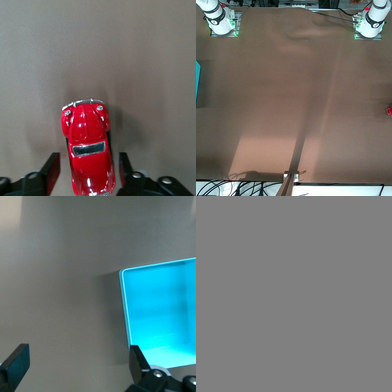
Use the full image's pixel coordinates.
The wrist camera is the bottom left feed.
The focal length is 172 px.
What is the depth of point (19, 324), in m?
0.556
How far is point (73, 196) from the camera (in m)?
0.510
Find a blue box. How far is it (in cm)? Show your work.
Location: (166, 312)
Opposite edges: (162, 263), (176, 366)
Span in the image = √((176 − 162)² + (366 − 263)²) = 104 px
Real span ≈ 31.5 cm
Distance from the camera = focal length × real span ÷ span in the image = 172 × 31.5 ÷ 104 = 52.1 cm
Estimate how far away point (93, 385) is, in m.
0.588
